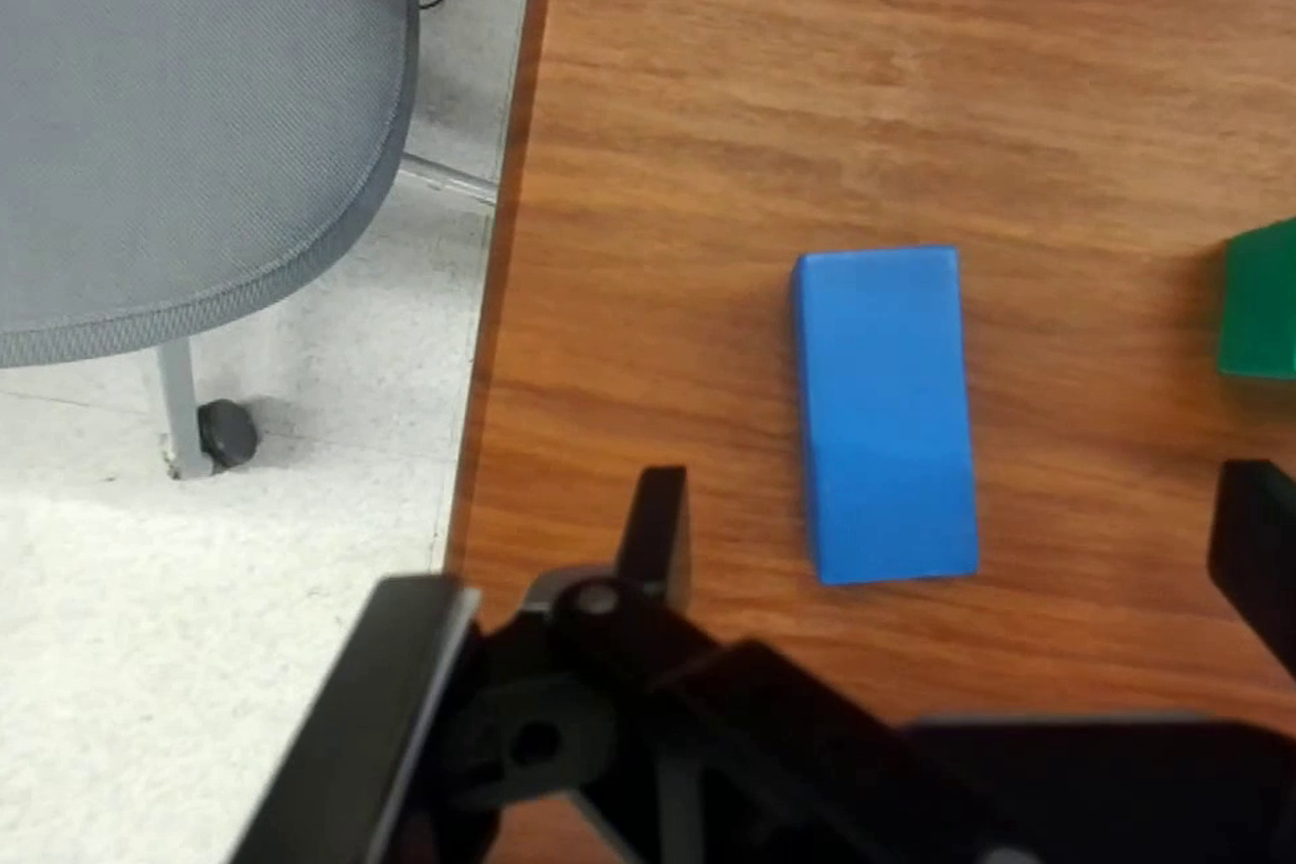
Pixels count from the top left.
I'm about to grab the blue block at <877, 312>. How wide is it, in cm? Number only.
3.0

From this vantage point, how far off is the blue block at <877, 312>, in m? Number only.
0.178

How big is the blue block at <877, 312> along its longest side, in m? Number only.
0.060

